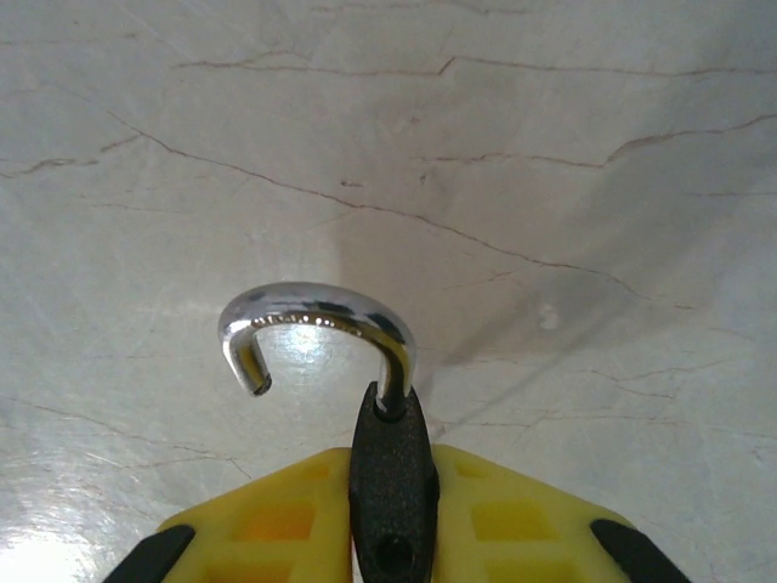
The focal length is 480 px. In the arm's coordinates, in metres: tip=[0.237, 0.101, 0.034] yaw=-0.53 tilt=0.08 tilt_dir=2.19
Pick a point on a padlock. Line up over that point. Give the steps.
Padlock: pixel (391, 467)
Going straight down, the gripper lands at: (390, 473)
Error right in the image ≈ 0.001 m
Error up in the image ≈ 0.012 m
Image right, in the arm's axes = (cos(yaw), sin(yaw)) = (cos(-0.53), sin(-0.53)) = (0.863, -0.506)
Image up, in the arm's axes = (-sin(yaw), cos(yaw)) = (0.506, 0.863)
Move = error right × image right + error up × image up = 0.001 × (0.863, -0.506) + 0.012 × (0.506, 0.863) = (0.007, 0.010) m
Target = tip + move = (0.237, 0.101) + (0.007, 0.010) = (0.244, 0.111) m
Length of the move = √(0.007² + 0.010²) = 0.012 m
Lined up before moving (within 0.02 m)? 0.012 < 0.02, so yes
